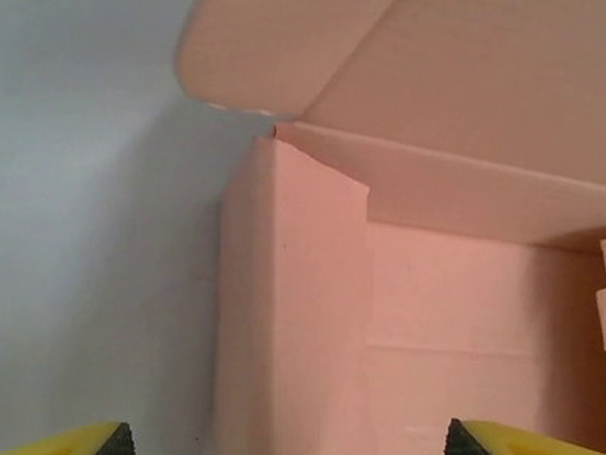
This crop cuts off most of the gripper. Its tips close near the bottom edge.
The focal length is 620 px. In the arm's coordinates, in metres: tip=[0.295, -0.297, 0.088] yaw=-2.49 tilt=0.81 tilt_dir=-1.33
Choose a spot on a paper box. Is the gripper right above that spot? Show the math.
Paper box: pixel (514, 46)
Going straight down, the gripper lands at: (187, 432)
Error right in the picture ≈ 0.041 m
Error up in the picture ≈ 0.070 m
Picture right, in the arm's axes = (cos(yaw), sin(yaw)) = (cos(-2.49), sin(-2.49)) = (-0.795, -0.606)
Picture up, in the arm's axes = (-sin(yaw), cos(yaw)) = (0.606, -0.795)
Move = error right × picture right + error up × picture up = 0.041 × (-0.795, -0.606) + 0.070 × (0.606, -0.795) = (0.010, -0.080) m
Goal = tip + move = (0.295, -0.297) + (0.010, -0.080) = (0.305, -0.377) m
Distance to move = √(0.010² + (-0.080)²) = 0.081 m
Lined up (within 0.02 m)? 0.081 ≥ 0.02, so no
